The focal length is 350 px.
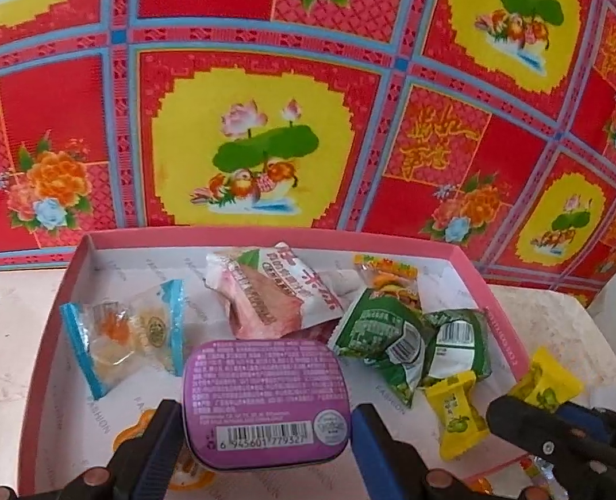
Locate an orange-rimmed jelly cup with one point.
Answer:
(142, 423)

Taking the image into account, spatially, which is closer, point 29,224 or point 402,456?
point 402,456

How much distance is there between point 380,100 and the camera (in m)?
0.189

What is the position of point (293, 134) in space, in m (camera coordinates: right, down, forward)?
(-0.007, -0.067, 0.194)

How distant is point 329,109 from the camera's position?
0.618 ft

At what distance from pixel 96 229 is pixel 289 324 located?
14.2cm

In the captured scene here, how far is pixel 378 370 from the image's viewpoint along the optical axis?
197 mm

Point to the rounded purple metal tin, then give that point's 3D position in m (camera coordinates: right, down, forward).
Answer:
[265,398], at (-0.014, 0.048, 0.107)

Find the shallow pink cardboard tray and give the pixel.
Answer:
[47, 356]

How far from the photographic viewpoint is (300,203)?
0.744 feet

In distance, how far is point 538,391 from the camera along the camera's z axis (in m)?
0.122

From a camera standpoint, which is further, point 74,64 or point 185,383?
point 74,64

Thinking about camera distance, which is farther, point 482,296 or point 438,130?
point 482,296

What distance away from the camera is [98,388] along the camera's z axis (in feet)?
0.465

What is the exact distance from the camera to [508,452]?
0.170 meters

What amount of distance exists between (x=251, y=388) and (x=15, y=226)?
202 millimetres

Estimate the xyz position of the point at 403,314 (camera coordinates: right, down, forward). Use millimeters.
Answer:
(52, 33, 183)

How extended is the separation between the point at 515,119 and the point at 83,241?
0.978ft

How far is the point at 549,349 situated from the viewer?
0.254 metres

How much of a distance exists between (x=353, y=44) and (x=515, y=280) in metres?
0.283
